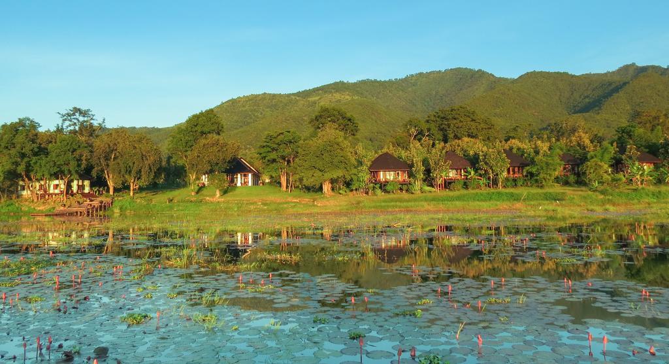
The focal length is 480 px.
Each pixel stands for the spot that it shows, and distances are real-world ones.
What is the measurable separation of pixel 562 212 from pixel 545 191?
38.3 feet

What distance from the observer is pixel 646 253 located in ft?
75.3

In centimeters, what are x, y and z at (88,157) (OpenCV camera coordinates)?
(-3622, -356, 7025)

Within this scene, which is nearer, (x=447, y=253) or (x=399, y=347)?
(x=399, y=347)

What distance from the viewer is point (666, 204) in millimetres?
51781

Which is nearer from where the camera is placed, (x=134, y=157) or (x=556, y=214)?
(x=556, y=214)

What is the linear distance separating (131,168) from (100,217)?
48.4 ft

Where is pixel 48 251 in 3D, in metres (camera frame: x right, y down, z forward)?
(-15.87, 3.87, 26.42)

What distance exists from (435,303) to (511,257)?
996cm

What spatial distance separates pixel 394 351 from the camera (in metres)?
10.2

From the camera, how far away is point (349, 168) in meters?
67.4

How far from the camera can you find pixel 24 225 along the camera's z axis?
45562mm

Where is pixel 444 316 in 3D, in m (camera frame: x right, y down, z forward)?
(2.92, 3.57, 12.64)

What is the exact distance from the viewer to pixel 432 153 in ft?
234

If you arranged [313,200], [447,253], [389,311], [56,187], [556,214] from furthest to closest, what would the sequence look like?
[56,187] > [313,200] > [556,214] > [447,253] > [389,311]

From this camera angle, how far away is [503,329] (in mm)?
11555

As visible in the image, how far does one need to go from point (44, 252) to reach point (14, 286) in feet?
32.0

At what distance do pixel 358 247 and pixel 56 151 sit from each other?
55.7 meters

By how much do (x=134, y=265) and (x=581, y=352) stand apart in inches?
728

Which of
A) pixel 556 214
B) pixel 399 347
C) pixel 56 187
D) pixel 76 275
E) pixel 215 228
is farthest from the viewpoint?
pixel 56 187

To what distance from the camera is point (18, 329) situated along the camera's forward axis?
12195 mm

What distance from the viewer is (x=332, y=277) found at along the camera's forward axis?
18438 mm

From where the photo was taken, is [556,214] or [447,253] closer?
[447,253]
